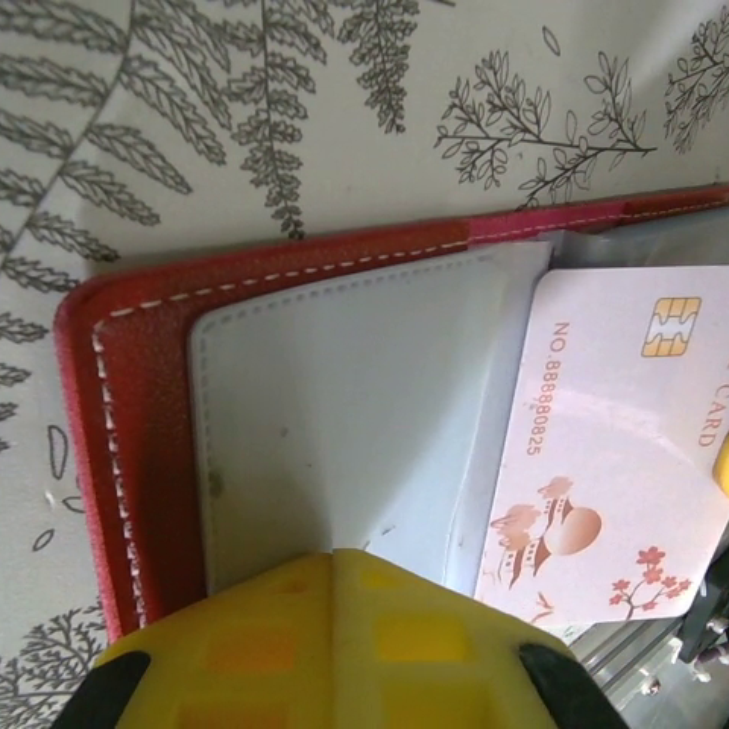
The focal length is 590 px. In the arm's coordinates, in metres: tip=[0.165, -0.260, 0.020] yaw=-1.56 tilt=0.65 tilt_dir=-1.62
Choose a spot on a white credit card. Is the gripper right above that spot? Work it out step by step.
White credit card: pixel (646, 360)
Going straight down, the gripper lands at: (304, 552)
Gap right in the picture ~ 0.061 m
Gap up in the picture ~ 0.025 m
Picture right, in the arm's axes = (cos(yaw), sin(yaw)) = (cos(-1.56), sin(-1.56)) = (0.011, -1.000)
Picture up, in the arm's axes = (-sin(yaw), cos(yaw)) = (1.000, 0.011)
Move = gap right * picture right + gap up * picture up = 0.061 * (0.011, -1.000) + 0.025 * (1.000, 0.011) = (0.026, -0.061) m
Goal = tip + move = (0.165, -0.260) + (0.026, -0.061) = (0.191, -0.321) m
Length of the move = sqrt(0.026**2 + (-0.061)**2) = 0.066 m
Lined up (within 0.02 m)? 0.066 >= 0.02, so no
